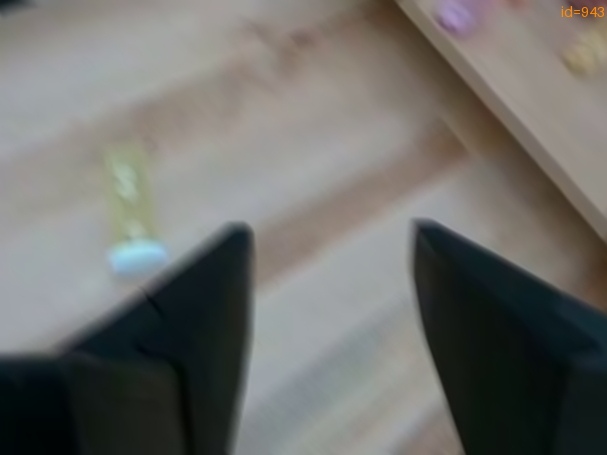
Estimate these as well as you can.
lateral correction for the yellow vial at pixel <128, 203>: Left
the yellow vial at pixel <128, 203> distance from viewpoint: 0.290 m
